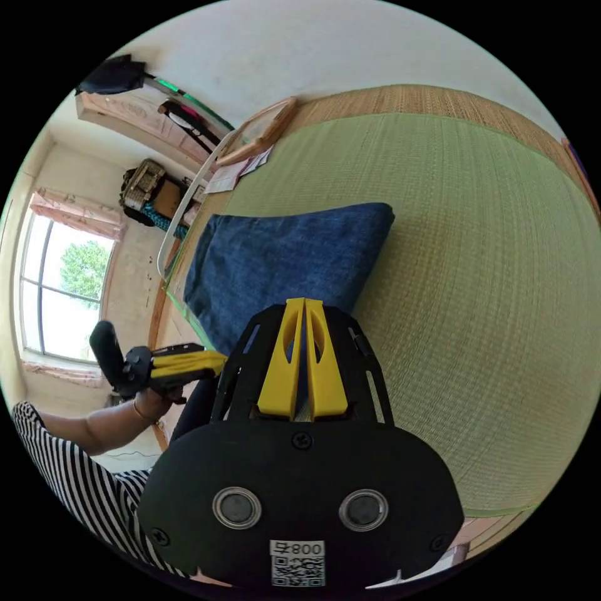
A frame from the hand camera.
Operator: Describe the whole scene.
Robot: A black gripper with yellow fingers points at a folded dark blue denim item lying on a woven mat. To the left, a person in a striped top holds a second, similar gripper. Behind them is a bright window with pinkish curtains, and bags and other items sit along the wall.
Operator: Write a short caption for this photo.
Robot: Two handheld grippers work near folded blue denim on a woven mat in a sunlit room.
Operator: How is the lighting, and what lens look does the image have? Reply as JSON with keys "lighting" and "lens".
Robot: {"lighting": "bright daylight", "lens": "circular fisheye"}
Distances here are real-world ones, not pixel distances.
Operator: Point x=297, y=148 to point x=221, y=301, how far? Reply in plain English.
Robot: Taking depth into account, point x=297, y=148 and point x=221, y=301 are 64.0 cm apart.
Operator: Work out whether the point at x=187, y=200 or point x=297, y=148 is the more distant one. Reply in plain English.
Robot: Of the point at x=187, y=200 and point x=297, y=148, the one with the larger depth is the point at x=187, y=200.
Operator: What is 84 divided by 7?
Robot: It's 12
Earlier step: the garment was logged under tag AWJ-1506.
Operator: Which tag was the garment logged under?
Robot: It was logged under tag AWJ-1506.
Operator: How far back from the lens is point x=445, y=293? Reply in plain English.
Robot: The camera sees point x=445, y=293 at a depth of 23.1 cm.
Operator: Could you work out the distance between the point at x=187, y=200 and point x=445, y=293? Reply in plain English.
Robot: The distance separating the point at x=187, y=200 and point x=445, y=293 is roughly 133.7 cm.
